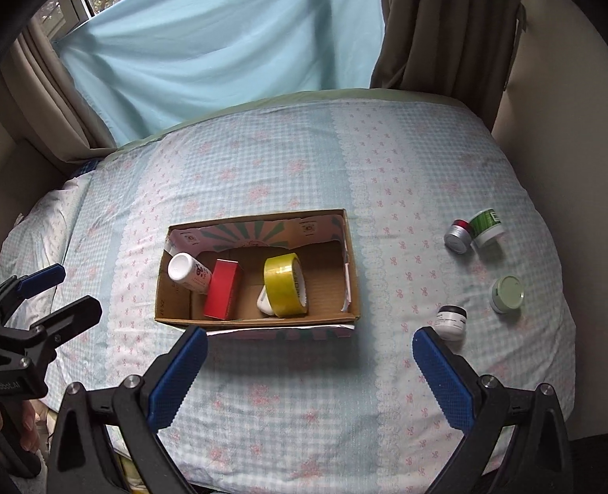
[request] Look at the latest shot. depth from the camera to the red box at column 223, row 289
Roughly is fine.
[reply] 16 in
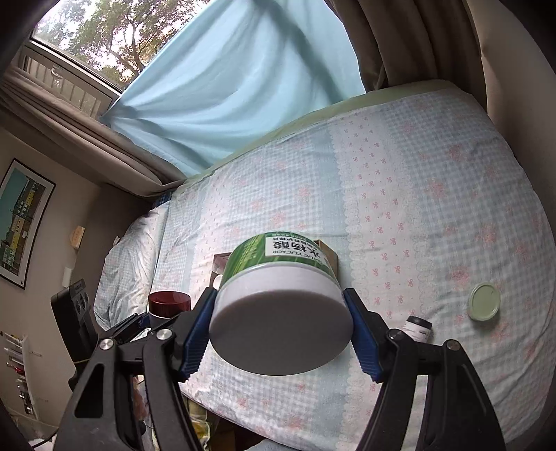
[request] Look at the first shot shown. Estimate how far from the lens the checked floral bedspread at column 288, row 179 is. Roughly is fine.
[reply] 21 in
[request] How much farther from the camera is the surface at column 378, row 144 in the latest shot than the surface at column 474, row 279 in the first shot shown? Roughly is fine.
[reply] 4 in
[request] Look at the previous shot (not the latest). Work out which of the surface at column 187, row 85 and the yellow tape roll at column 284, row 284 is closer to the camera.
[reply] the yellow tape roll at column 284, row 284
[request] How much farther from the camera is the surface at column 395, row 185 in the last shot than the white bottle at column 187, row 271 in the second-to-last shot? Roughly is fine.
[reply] 4 in
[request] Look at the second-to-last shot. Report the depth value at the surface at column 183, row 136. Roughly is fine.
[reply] 26 in
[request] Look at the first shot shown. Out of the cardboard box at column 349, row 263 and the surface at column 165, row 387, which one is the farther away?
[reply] the cardboard box at column 349, row 263
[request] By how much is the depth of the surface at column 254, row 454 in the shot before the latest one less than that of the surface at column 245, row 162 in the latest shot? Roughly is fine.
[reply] 20 in
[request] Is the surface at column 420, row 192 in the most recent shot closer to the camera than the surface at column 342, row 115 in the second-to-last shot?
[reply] yes
